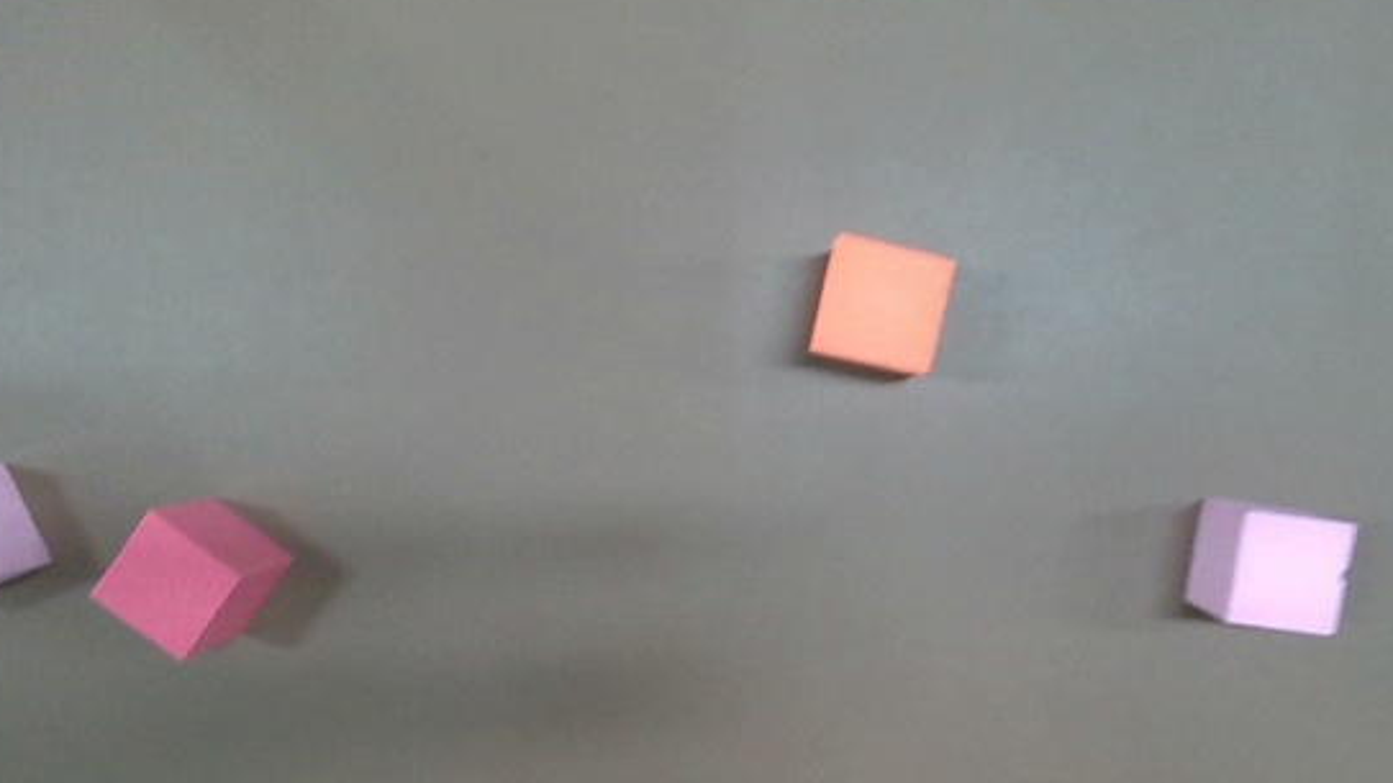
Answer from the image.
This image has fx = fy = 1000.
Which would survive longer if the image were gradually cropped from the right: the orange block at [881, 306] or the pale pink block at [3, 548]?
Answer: the pale pink block
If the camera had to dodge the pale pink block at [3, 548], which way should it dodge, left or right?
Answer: right
